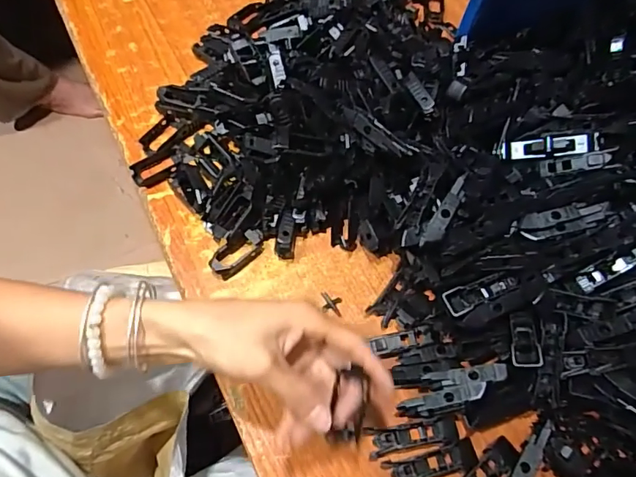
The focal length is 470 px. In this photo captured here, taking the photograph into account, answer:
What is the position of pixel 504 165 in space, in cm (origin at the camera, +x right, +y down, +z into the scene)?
(17.0, -6.6, 42.6)

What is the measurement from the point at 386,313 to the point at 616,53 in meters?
0.321

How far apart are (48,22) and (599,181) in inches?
46.20

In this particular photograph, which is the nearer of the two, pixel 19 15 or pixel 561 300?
pixel 561 300

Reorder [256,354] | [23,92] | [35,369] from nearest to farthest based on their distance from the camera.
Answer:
[256,354] → [35,369] → [23,92]

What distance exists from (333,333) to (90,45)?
41.7cm

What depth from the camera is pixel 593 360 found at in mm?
336

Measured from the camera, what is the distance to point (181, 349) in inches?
11.46

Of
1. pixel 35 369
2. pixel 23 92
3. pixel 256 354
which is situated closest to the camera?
pixel 256 354

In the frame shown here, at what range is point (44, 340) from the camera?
29.7cm

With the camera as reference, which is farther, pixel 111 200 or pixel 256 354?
pixel 111 200

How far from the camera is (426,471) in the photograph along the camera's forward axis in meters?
0.341

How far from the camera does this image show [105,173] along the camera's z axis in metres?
1.084

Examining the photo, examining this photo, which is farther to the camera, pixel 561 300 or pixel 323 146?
pixel 323 146

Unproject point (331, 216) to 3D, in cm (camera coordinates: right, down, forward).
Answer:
(1.2, -2.0, 41.4)

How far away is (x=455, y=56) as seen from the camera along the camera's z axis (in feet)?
1.438

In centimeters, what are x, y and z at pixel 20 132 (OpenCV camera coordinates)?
(-71.7, -25.5, 112.7)

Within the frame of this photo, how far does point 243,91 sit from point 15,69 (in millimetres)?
817

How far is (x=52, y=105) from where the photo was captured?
113.0 cm

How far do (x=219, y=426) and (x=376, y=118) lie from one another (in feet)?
1.326

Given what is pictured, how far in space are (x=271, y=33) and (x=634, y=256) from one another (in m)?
0.381

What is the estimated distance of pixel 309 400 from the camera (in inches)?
10.87

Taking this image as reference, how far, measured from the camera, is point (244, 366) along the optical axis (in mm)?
269
